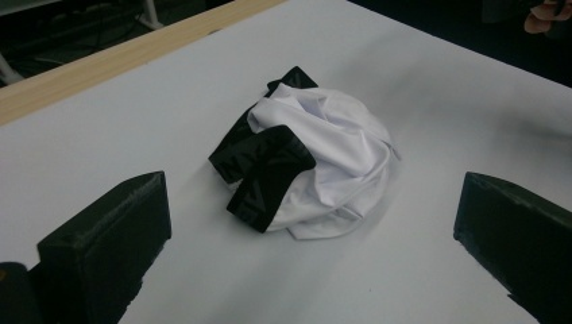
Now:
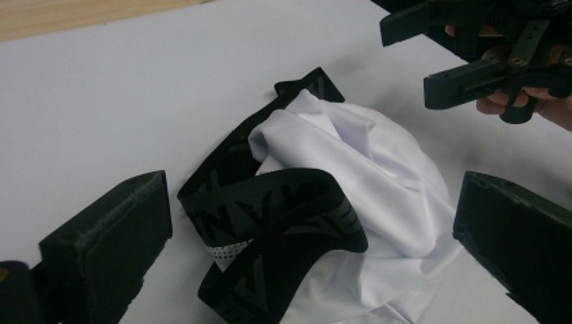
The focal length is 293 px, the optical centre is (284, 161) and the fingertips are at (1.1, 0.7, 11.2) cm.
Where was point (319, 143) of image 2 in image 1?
[286, 114]
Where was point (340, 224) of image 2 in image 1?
[296, 152]
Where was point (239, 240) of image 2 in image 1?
[245, 175]
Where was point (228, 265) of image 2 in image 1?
[238, 186]
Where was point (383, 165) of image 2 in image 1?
[337, 122]
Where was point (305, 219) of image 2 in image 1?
[276, 153]
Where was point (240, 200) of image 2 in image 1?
[243, 151]
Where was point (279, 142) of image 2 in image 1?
[262, 116]
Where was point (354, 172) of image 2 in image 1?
[311, 128]
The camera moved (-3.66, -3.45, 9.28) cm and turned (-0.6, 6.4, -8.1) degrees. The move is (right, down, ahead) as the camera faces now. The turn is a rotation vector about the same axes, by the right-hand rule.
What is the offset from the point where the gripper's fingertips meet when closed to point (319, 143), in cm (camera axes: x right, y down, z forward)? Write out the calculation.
Match in image 1: (286, 114)
Lens distortion: small
With the camera's turn undone = (286, 114) rotated by (0.6, -6.4, 8.1) degrees = (260, 109)
Shift in x = 260 - 319 = -59 px
Pixels from centre = 260 - 284 = -24 px
Depth = (focal length * move right - pixels from centre * move ahead) / shift = (293 * (-3.66) - (-24) * 9.28) / (-59) = (-1072.38 - (-222.72)) / (-59) = -849.66 / (-59) = 14.4 cm
Right of the camera = (x - centre x) * depth / focal length = (319 - 284) * 14.4 / 293 = 1.7 cm
Down from the camera = (y - centre y) * depth / focal length = (143 - 161) * 14.4 / 293 = -0.9 cm
From the fingertips = (right, down, depth) - fingertips = (1.7, -0.9, 14.4) - (1.1, 0.7, 11.2) = (0.6, -1.6, 3.2) cm
If I closed now, would that point be between the fingertips? no
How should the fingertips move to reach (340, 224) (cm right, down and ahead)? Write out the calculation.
Match in image 1: (296, 152)
Lens distortion: small
With the camera's turn undone = (296, 152) rotated by (0.6, -6.4, 8.1) degrees = (265, 148)
Shift in y = 148 - 224 = -76 px
Pixels from centre = 148 - 161 = -13 px
Depth = (focal length * move down - pixels from centre * move ahead) / shift = (293 * (-3.45) - (-13) * 9.28) / (-76) = (-1010.85 - (-120.64)) / (-76) = -890.21 / (-76) = 11.7 cm
Right of the camera = (x - centre x) * depth / focal length = (340 - 284) * 11.7 / 293 = 2.2 cm
Down from the camera = (y - centre y) * depth / focal length = (224 - 161) * 11.7 / 293 = 2.5 cm
From the fingertips = (right, down, depth) - fingertips = (2.2, 2.5, 11.7) - (1.1, 0.7, 11.2) = (1.1, 1.8, 0.5) cm
If I closed now, would that point be between the fingertips? no
